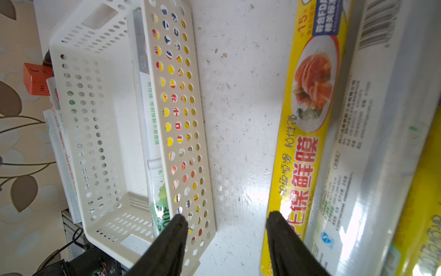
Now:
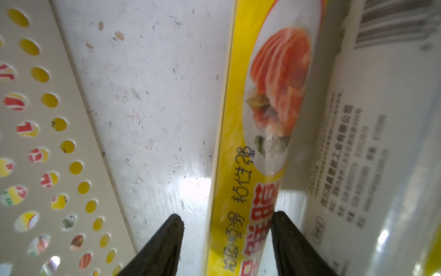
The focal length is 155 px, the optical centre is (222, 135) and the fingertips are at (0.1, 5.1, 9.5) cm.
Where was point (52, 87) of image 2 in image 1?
[192, 82]
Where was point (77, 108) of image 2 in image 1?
[197, 94]
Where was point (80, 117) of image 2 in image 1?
[198, 99]
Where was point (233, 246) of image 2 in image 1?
[285, 176]
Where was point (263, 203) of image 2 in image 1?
[303, 150]
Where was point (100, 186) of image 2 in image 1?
[201, 139]
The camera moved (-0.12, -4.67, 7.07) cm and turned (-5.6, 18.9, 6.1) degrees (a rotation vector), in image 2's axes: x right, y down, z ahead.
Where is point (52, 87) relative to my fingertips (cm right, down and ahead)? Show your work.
In image 1: (192, 82)
Lens distortion: small
Without the rotation = (192, 82) rotated by (5.6, -18.9, -6.1) degrees = (122, 63)
Parallax in x = 122 - 52 = 70 px
Pixels from centre = 122 - 222 = -100 px
Depth = (focal length * move right - pixels from centre * move ahead) / parallax = (155 * (-0.12) - (-100) * 7.07) / 70 = (-18.6 - (-707)) / 70 = 688.4 / 70 = 9.8 cm
Right of the camera ~ -10.9 cm
Down from the camera ~ -2.8 cm
Offset = (right, down, depth) - fingertips = (-10.9, -2.8, 9.8) - (0.1, 5.1, 9.5) = (-11.0, -7.9, 0.3) cm
Between the fingers? no
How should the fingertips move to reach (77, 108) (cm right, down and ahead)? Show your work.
In image 1: (197, 94)
Lens distortion: small
Without the rotation = (197, 94) rotated by (5.6, -18.9, -6.1) degrees = (131, 77)
Parallax in x = 131 - 77 = 54 px
Pixels from centre = 131 - 222 = -91 px
Depth = (focal length * move right - pixels from centre * move ahead) / parallax = (155 * (-0.12) - (-91) * 7.07) / 54 = (-18.6 - (-643.37)) / 54 = 624.77 / 54 = 11.6 cm
Right of the camera = (x - centre x) * depth / focal length = (77 - 222) * 11.6 / 155 = -10.9 cm
Down from the camera = (y - centre y) * depth / focal length = (108 - 135) * 11.6 / 155 = -2.0 cm
Offset = (right, down, depth) - fingertips = (-10.9, -2.0, 11.6) - (0.1, 5.1, 9.5) = (-11.0, -7.1, 2.1) cm
Between the fingers? no
